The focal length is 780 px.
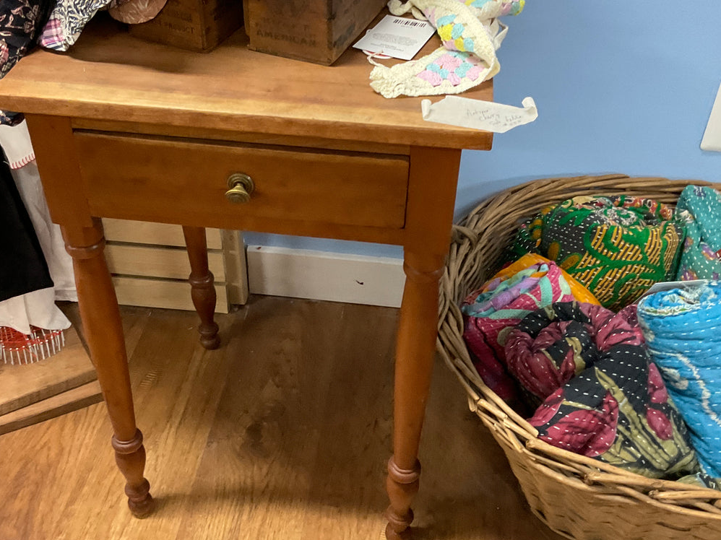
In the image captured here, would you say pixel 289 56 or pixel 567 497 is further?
pixel 567 497

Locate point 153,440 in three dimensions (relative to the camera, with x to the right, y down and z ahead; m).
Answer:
(-0.33, 0.27, 1.21)

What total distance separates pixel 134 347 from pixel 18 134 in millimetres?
430

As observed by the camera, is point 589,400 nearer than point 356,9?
No

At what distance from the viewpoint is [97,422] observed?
1.23 m

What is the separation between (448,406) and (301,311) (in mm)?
331

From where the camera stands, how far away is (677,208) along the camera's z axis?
126 centimetres

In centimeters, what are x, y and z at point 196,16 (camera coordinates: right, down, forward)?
(-17, -25, 77)

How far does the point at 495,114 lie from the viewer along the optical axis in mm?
701

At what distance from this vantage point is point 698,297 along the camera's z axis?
98cm

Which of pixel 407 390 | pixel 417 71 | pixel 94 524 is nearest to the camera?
pixel 417 71

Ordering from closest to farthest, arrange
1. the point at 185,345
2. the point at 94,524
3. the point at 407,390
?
the point at 407,390, the point at 94,524, the point at 185,345

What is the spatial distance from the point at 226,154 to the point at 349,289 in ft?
2.35

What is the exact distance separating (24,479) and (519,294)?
782 mm

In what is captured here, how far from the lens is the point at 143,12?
30.8 inches

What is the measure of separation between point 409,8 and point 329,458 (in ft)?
2.21

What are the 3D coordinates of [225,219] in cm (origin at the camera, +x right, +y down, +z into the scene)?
(-14, -5, 80)

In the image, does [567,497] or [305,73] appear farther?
[567,497]

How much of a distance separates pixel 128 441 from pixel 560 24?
2.78 feet

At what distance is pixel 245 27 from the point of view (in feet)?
2.66

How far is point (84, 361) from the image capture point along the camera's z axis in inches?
50.3

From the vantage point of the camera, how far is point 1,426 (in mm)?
1199

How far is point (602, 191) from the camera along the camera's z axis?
128 centimetres
